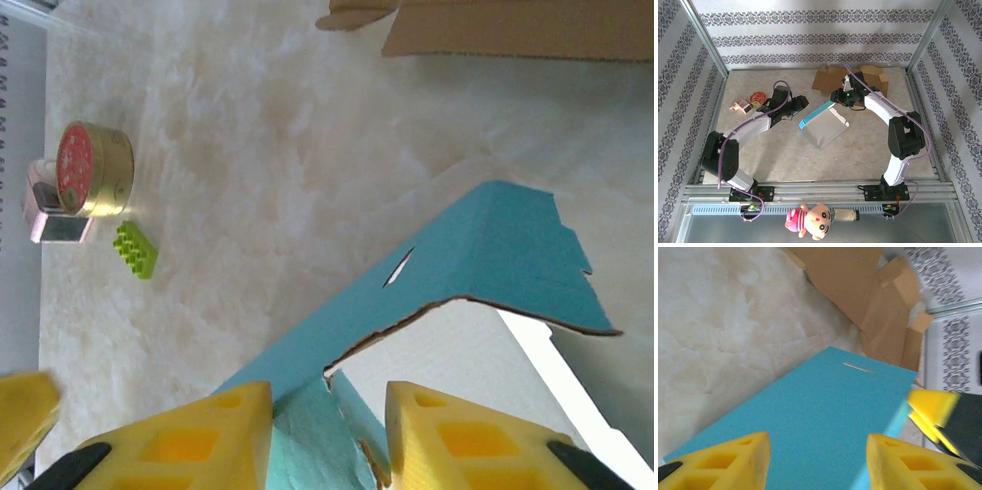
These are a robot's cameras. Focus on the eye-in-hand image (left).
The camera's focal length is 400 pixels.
Q: Please report the distance between the lens and the small block at <134, 250>. In centimeters, please.
A: 38.6 cm
Q: Set the gripper width for the small block at <134, 250>: how wide is it? In centimeters, please.
A: 3.2 cm
